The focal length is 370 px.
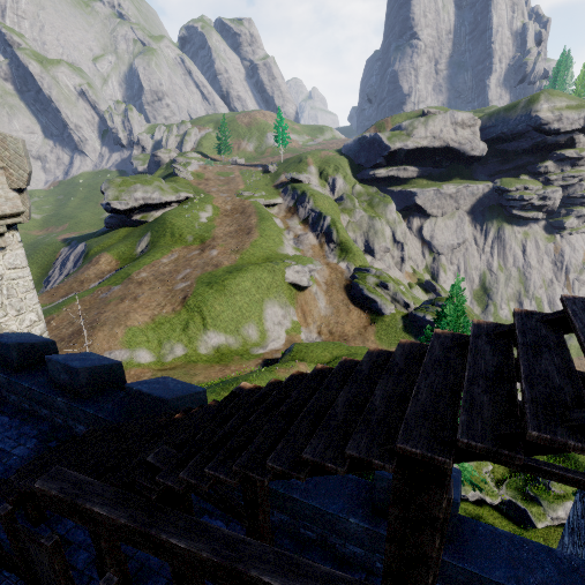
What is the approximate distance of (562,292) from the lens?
229ft

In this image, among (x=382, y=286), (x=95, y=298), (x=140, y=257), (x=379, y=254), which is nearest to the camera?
(x=95, y=298)

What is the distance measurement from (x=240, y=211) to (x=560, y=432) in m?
57.9

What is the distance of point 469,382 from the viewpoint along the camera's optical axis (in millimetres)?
2594

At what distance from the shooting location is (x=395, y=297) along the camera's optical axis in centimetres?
4448

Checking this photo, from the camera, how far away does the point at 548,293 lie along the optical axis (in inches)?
2746

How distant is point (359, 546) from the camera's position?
6.55 meters

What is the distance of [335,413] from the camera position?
10.3ft

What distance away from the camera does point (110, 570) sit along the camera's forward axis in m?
6.09

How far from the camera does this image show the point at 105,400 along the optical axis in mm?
9813

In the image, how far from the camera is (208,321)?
122ft

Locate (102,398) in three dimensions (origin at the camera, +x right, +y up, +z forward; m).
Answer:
(-4.98, -2.78, 9.91)

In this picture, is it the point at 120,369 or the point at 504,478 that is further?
the point at 504,478

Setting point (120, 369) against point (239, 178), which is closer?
point (120, 369)

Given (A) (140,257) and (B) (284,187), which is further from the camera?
(B) (284,187)

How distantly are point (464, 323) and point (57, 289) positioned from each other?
163 ft

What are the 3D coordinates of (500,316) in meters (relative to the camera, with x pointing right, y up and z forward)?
(39.16, -4.50, 67.74)

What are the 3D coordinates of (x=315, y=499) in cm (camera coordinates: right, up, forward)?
(44, -385, 685)

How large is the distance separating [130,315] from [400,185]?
5845 centimetres

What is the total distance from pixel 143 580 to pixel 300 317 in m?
36.5

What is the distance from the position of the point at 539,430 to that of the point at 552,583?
222 inches

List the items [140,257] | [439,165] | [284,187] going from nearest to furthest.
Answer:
[140,257], [284,187], [439,165]

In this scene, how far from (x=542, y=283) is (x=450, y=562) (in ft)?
262
